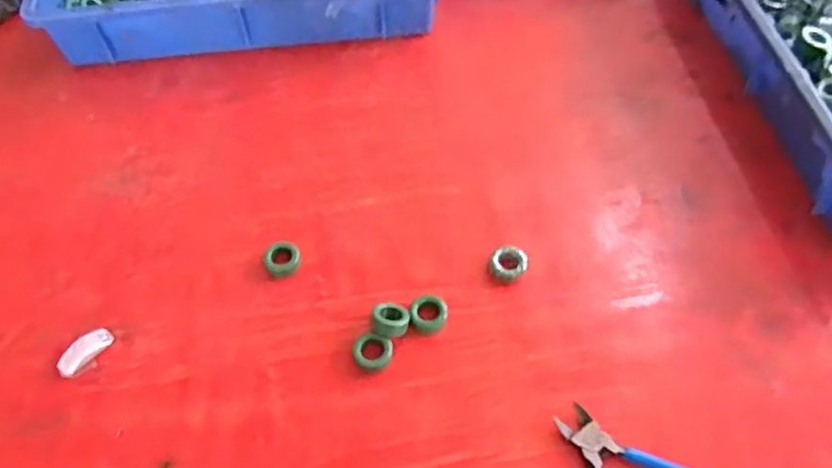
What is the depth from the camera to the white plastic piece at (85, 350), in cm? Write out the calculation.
Edges: (58, 374), (108, 330)
True size across the view ≈ 5.3 cm
Size in pixels = √((108 - 58)² + (374 - 330)²) = 67 px
Focal length ≈ 670 px
Depth = focal length × true size / size in pixels = 670 × 5.3 / 67 = 53.0 cm
